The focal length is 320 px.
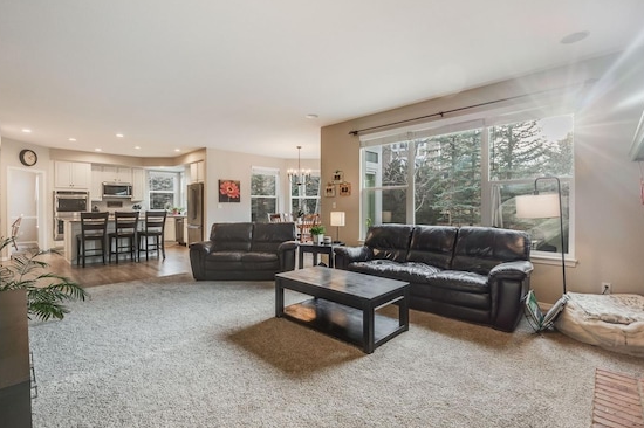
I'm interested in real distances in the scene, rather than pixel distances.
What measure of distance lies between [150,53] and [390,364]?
350 cm

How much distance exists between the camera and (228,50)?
3.00 metres

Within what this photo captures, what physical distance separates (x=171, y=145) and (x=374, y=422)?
25.3 feet

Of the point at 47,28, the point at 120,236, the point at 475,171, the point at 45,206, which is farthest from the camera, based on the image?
the point at 45,206

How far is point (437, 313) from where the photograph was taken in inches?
131

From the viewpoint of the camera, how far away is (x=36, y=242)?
27.4 ft

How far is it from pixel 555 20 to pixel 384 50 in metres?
1.37

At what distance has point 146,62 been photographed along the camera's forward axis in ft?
10.6

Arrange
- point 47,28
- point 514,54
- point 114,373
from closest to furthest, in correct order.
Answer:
point 114,373 → point 47,28 → point 514,54

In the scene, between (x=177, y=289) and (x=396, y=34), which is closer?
(x=396, y=34)

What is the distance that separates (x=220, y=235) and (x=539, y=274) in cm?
446

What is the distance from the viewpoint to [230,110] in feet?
16.1

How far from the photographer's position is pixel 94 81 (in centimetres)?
369

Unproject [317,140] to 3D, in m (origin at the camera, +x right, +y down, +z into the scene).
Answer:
(-0.10, -1.69, 7.22)

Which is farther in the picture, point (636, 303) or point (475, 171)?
point (475, 171)

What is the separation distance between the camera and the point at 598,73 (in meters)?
3.20

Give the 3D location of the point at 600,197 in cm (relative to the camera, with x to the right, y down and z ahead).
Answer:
(282, -18, 323)

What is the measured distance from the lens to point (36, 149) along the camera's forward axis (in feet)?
24.8

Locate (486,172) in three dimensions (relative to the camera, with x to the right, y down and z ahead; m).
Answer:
(2.10, -0.54, 4.04)

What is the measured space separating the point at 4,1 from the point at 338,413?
11.7 feet

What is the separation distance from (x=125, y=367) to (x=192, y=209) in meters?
6.74

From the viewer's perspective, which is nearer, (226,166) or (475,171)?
(475,171)

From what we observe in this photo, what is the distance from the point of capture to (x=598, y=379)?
2.13 meters
